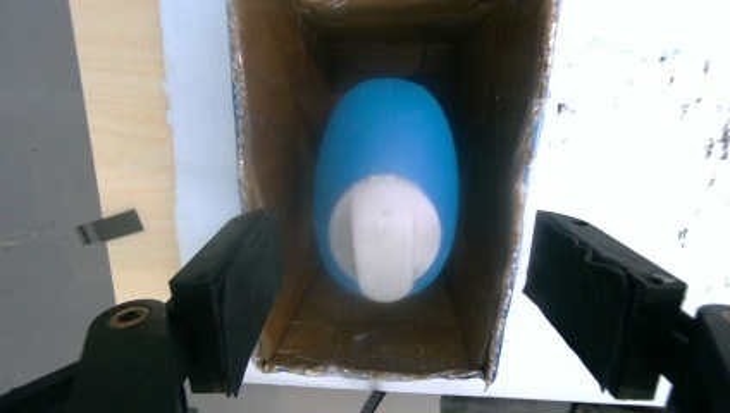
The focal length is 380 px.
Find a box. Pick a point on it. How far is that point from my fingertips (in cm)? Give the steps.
Where the fingertips would meet: pixel (397, 231), depth ~ 11.4 cm
Box: pixel (290, 45), depth ~ 17.2 cm
Forward = object depth - fingertip depth = 17.2 - 11.4 = 5.8 cm
Right of the fingertips ~ -4.4 cm
Down from the fingertips ~ -8.2 cm
Straight-line distance = sqrt(forward**2 + right**2 + down**2) = sqrt(5.8**2 + (-4.4)**2 + (-8.2)**2) = 11.0 cm
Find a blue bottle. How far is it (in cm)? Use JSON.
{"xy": [386, 179], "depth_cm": 11.3}
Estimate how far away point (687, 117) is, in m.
0.275
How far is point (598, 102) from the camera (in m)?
0.276
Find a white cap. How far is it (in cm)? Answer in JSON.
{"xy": [384, 222], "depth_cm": 10.8}
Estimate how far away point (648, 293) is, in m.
0.065
